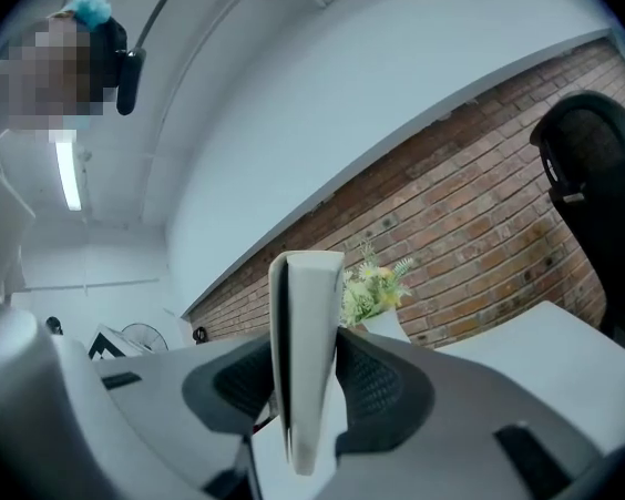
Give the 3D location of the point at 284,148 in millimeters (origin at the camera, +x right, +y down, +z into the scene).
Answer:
(-141, -516, 760)

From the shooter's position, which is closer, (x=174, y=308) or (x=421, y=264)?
(x=421, y=264)

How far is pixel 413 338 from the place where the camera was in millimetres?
567

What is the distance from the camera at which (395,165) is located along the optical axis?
1.962ft

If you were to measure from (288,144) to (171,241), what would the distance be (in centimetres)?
276.2

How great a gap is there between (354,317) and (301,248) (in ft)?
2.01

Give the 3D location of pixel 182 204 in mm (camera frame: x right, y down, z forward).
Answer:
(-1744, -603, 1856)

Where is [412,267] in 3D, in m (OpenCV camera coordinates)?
(0.377, 0.068, 0.579)

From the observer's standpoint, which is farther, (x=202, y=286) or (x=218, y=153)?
(x=202, y=286)

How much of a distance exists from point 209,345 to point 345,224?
0.71 metres

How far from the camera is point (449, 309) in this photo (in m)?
0.50

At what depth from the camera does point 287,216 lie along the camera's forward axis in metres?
0.77

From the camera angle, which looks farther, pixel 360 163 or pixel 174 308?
pixel 174 308

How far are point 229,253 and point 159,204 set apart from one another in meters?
2.40

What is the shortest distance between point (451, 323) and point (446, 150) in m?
0.64

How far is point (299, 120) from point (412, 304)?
96.8 centimetres

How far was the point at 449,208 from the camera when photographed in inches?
19.53

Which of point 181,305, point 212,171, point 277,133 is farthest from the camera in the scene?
point 181,305

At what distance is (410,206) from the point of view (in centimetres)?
57.7

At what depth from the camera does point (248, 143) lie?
94.2 cm

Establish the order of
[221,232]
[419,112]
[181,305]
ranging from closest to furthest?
[419,112], [221,232], [181,305]

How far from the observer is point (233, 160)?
3.439 feet

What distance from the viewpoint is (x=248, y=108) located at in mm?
959
